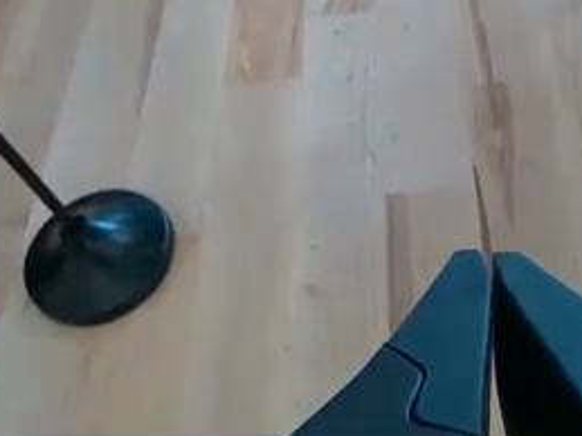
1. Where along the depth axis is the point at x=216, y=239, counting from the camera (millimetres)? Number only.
362
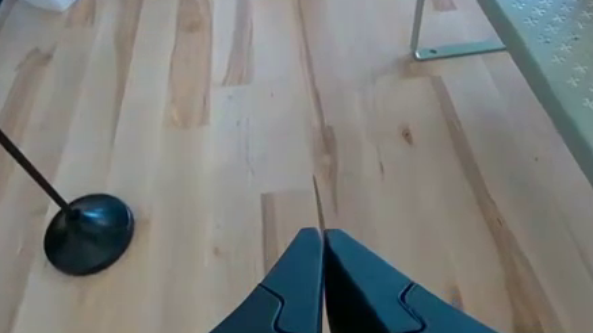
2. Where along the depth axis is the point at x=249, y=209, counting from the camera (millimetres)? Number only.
347
